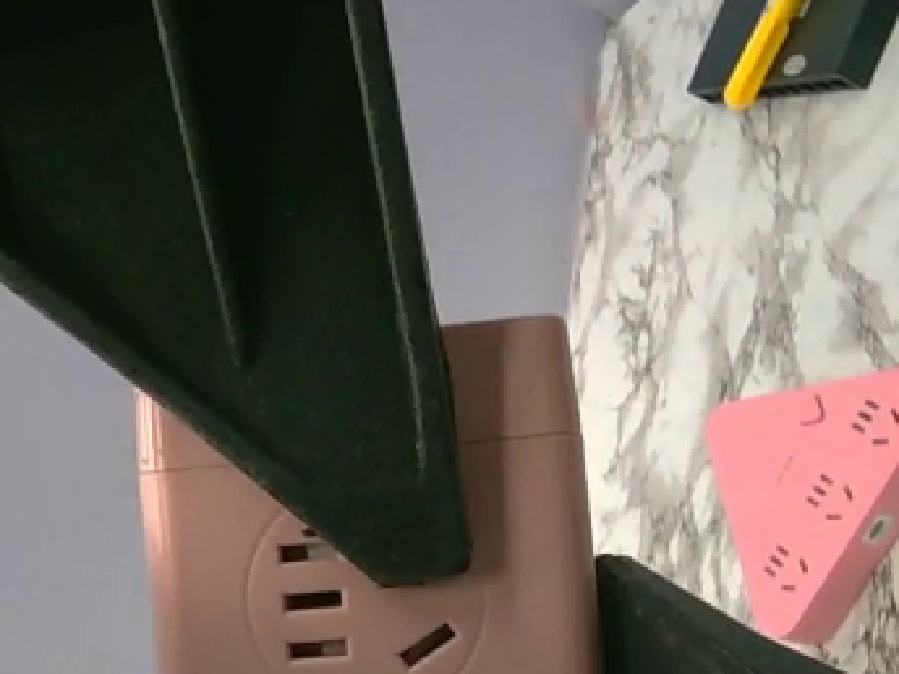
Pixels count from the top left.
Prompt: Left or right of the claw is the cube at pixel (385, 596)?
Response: right

